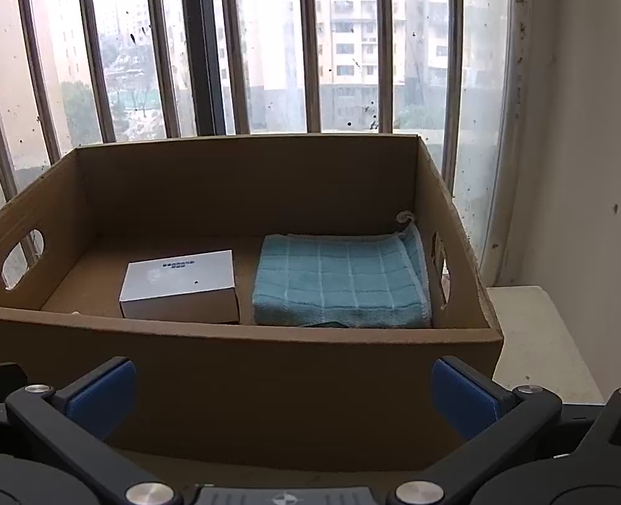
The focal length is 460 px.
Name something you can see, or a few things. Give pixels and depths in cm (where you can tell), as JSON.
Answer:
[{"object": "small white box", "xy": [181, 289], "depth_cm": 36.9}, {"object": "folded teal towel", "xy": [342, 283], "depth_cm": 40.4}, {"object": "window bars", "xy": [166, 45]}]

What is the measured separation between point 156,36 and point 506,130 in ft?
2.019

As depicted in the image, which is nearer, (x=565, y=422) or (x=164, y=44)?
(x=565, y=422)

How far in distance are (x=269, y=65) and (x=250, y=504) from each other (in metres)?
0.730

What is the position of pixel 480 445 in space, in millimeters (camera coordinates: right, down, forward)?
(29, 32, 68)

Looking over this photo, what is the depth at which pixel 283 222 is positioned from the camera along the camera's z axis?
1.571 ft

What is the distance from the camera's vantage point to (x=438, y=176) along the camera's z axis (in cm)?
35.4

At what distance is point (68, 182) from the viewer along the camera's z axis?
45.2cm

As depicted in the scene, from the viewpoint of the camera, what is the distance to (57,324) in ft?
0.690

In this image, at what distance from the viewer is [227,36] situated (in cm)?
65.6

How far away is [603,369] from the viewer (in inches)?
24.34

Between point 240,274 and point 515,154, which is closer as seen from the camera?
point 240,274

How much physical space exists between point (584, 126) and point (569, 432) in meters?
0.743

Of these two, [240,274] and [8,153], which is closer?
[240,274]

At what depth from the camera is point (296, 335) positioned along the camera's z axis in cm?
20.4

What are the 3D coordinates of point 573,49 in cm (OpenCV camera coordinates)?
(45.4, -34.4, 64.0)

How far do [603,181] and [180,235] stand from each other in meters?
0.624

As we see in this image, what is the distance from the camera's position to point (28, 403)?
71 millimetres
